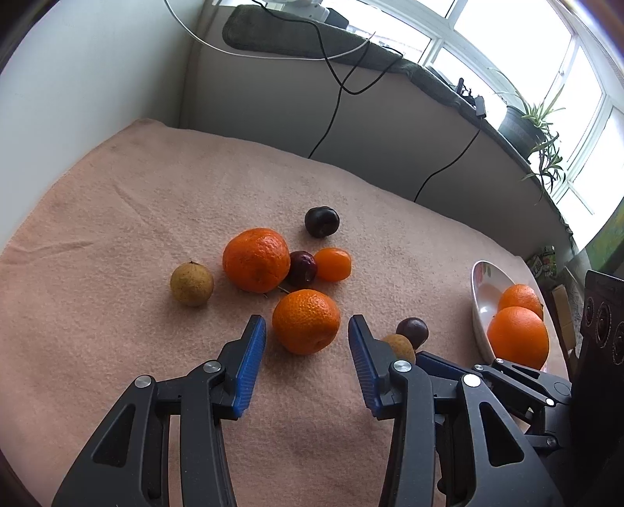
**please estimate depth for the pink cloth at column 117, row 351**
About 9.0 centimeters.

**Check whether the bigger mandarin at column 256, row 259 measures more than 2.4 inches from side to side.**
No.

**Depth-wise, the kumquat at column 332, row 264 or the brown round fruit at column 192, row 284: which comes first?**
The brown round fruit.

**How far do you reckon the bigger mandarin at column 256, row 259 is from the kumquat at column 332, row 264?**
About 5.9 centimeters.

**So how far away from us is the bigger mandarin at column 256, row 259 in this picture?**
About 13.0 centimeters.

